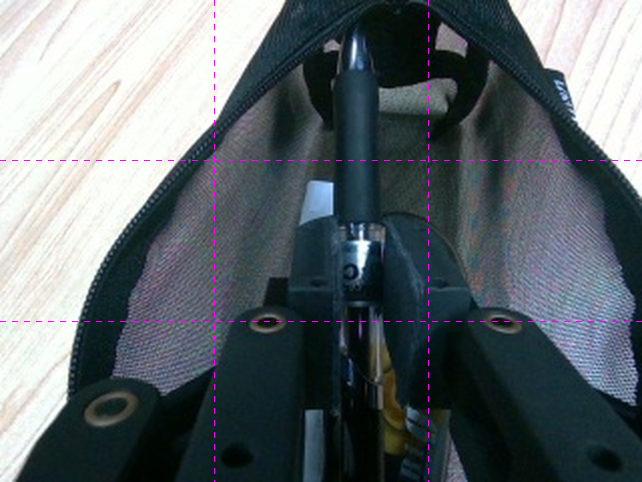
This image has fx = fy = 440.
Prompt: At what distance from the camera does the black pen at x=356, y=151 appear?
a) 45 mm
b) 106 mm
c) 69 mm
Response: b

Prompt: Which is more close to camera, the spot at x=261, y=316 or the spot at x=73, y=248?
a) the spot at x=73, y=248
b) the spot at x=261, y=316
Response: b

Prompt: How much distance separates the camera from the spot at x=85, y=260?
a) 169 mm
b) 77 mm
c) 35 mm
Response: a

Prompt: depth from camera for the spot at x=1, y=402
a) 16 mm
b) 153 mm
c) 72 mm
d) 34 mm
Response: b

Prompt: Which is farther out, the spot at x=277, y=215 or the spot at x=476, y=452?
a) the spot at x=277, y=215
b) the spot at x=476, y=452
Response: a

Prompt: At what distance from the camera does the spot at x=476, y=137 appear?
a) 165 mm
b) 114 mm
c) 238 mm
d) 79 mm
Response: a

